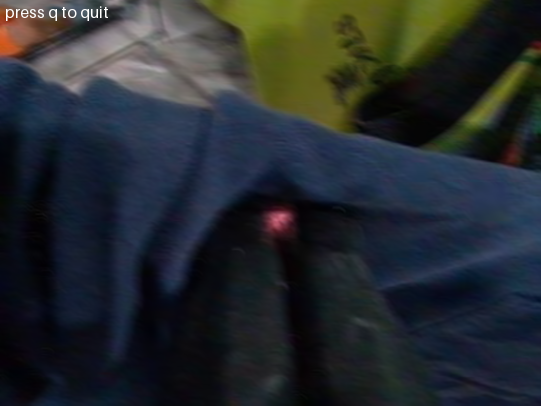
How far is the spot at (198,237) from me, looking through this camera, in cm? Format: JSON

{"answer_cm": 7.7}

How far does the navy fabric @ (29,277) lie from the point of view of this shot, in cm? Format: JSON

{"answer_cm": 7.7}

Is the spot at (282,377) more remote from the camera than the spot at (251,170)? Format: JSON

{"answer": false}

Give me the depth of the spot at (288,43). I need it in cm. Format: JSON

{"answer_cm": 30.4}

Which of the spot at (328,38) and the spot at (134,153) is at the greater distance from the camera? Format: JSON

{"answer": "spot at (328,38)"}

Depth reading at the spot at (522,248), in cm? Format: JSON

{"answer_cm": 10.7}

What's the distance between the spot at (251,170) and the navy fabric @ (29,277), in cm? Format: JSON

{"answer_cm": 3.9}

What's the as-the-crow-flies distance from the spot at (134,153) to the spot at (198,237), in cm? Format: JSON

{"answer_cm": 1.6}

